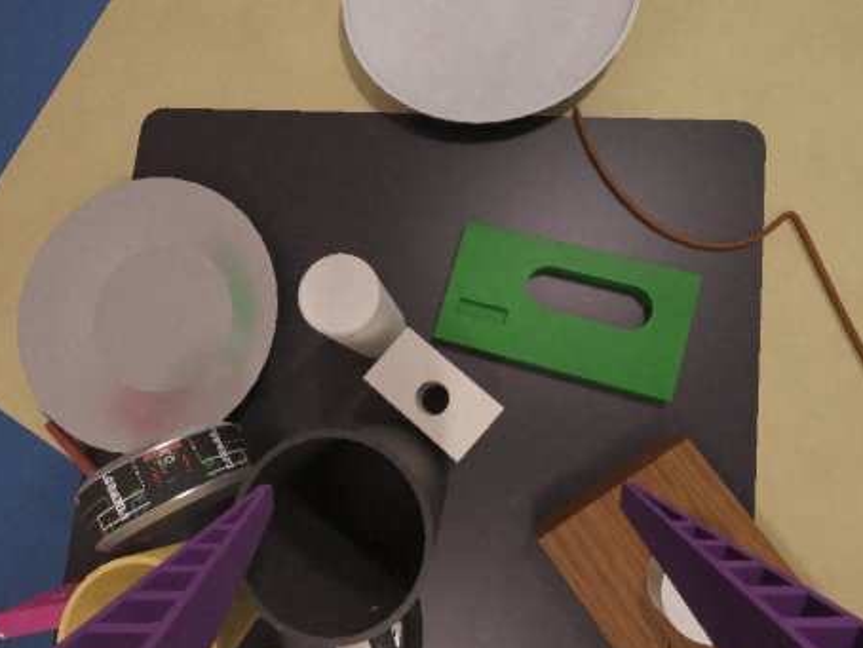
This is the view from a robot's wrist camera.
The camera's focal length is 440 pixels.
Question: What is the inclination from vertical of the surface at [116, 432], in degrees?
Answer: 62

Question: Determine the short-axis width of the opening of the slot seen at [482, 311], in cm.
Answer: 1

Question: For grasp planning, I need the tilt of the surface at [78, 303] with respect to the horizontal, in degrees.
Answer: 24

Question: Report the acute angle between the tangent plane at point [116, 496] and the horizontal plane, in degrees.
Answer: 0

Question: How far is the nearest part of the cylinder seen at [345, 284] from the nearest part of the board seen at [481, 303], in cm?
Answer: 2

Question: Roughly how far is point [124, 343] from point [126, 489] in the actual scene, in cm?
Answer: 14

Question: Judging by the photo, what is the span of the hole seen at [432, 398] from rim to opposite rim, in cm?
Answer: 2

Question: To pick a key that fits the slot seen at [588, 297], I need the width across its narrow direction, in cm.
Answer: 3

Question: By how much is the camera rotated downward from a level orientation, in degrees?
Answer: 78

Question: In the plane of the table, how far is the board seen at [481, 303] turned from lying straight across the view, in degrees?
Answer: 16

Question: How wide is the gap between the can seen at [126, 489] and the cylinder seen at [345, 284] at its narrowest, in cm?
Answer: 8

